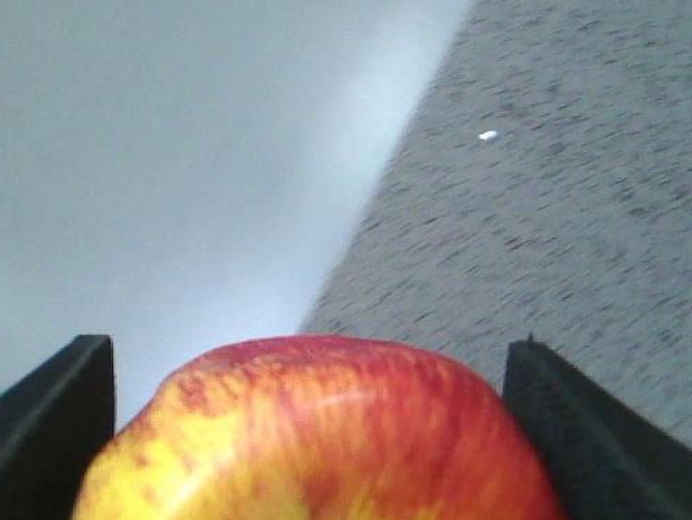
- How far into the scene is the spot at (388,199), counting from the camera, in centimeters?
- about 30.0 cm
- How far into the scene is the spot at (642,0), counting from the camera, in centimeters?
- about 33.9 cm
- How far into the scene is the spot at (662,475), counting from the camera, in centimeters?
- about 8.0 cm
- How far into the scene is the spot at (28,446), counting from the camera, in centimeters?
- about 8.3 cm
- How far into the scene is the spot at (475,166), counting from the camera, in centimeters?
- about 30.4 cm
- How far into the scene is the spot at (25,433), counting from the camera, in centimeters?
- about 8.4 cm
